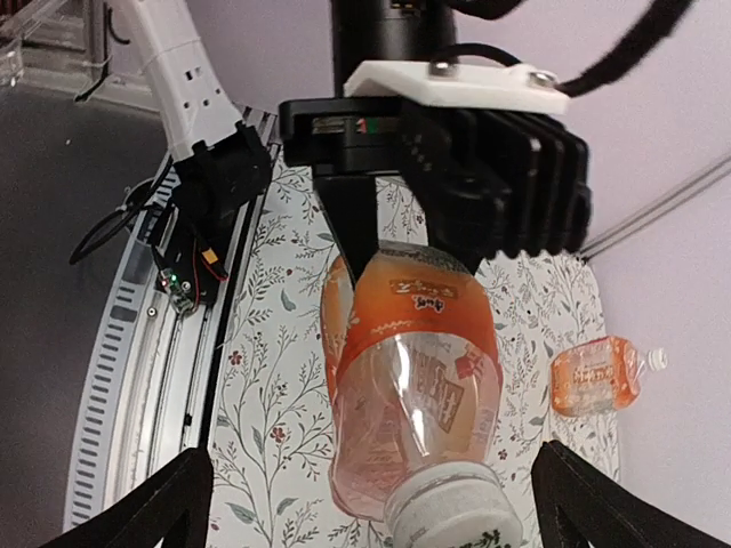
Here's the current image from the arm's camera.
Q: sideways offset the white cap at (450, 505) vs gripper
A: 0.017 metres to the right.
